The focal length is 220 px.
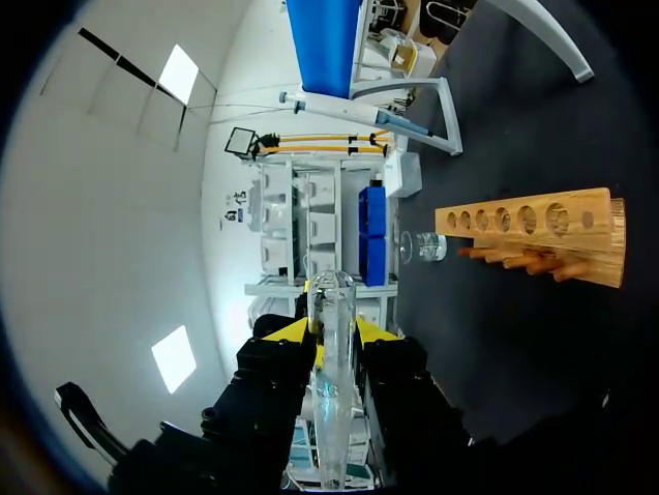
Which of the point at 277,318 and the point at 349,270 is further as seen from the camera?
the point at 349,270

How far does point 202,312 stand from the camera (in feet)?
7.76

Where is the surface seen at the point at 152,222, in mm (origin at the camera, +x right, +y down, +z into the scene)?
(-1661, -221, 1540)

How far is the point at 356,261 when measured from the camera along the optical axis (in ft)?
8.00

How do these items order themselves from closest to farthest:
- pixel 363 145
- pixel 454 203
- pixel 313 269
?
pixel 454 203, pixel 313 269, pixel 363 145

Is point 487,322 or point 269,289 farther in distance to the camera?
point 269,289

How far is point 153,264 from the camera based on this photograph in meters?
1.56

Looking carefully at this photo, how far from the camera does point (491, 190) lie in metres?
0.24

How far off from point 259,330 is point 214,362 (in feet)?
9.87

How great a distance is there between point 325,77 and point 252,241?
93.38 inches

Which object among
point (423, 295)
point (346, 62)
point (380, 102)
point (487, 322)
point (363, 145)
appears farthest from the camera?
point (380, 102)

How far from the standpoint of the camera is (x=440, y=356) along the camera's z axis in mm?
386

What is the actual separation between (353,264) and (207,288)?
74.30 inches

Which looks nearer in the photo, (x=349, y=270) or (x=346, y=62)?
(x=346, y=62)

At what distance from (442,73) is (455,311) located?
1.555 ft

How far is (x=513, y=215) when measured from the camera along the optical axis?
0.407ft

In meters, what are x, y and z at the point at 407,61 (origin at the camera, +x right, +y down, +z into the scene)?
(0.709, -1.706, 1.368)

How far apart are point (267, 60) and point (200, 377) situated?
4.40 metres

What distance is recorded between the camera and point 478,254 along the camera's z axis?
7.89 inches

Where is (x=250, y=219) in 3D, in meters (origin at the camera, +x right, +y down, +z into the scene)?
(-0.905, -0.323, 2.387)

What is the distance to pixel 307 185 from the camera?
169.8cm

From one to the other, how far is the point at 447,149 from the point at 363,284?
71.86 inches

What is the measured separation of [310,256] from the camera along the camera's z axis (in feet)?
5.92
